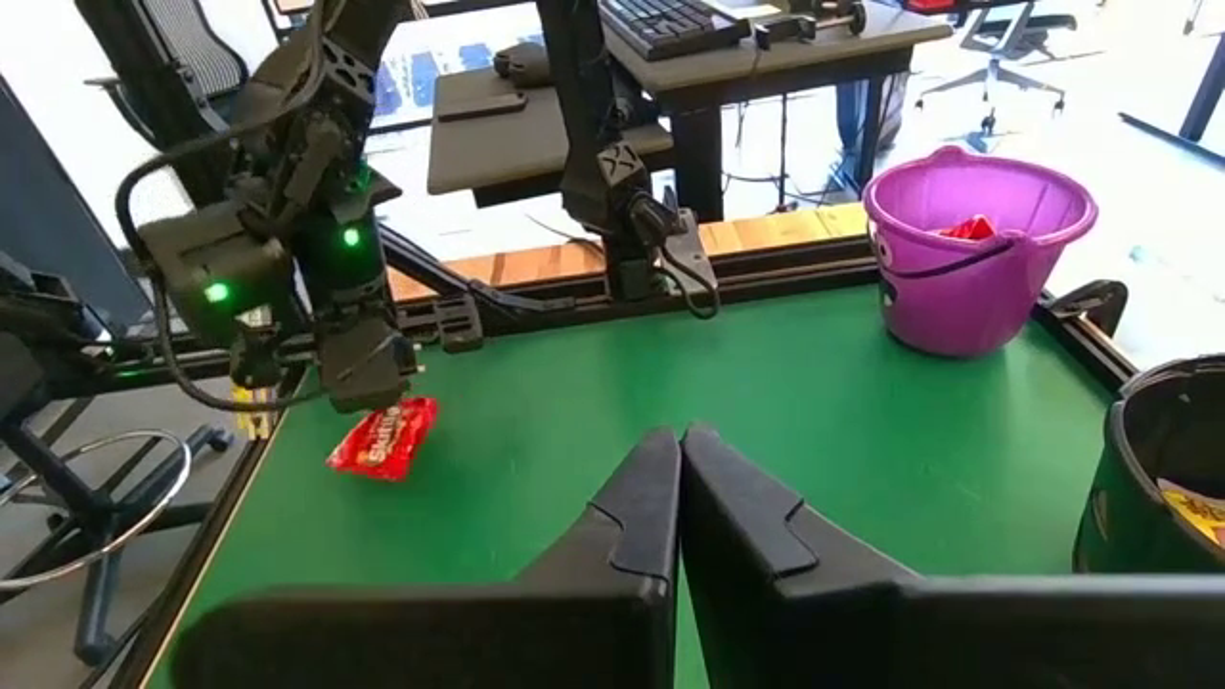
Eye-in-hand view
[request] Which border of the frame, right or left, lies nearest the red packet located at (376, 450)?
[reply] left
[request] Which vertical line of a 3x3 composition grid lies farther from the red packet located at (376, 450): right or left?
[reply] right
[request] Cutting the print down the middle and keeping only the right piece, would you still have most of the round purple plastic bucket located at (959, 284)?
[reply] yes
